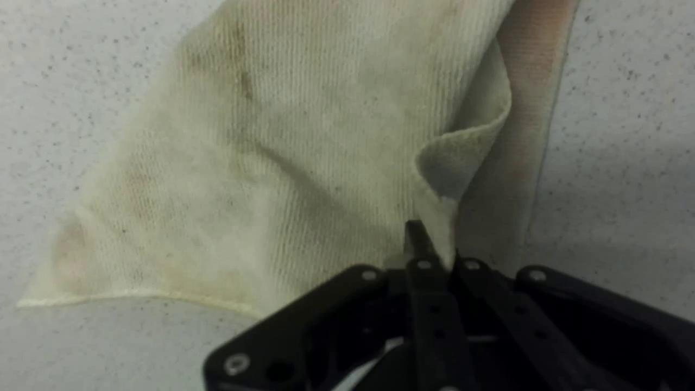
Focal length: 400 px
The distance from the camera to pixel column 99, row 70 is 18.5 centimeters.
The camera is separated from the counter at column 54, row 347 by 25.3 centimeters.
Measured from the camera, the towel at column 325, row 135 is 17.8 centimeters away.
